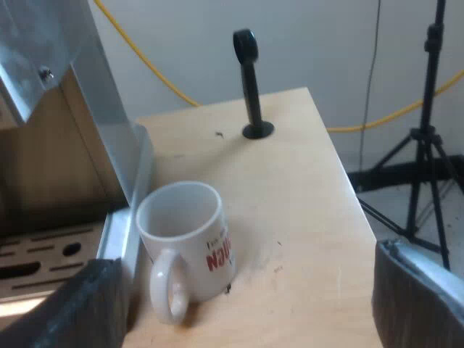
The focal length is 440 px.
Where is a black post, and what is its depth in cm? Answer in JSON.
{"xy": [250, 80], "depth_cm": 62.3}
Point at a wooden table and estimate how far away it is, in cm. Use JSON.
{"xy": [304, 188], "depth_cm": 55.7}
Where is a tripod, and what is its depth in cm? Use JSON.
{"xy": [428, 145], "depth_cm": 121.3}
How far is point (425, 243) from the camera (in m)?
1.371
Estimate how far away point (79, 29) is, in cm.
43.6
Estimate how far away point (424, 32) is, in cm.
121.7
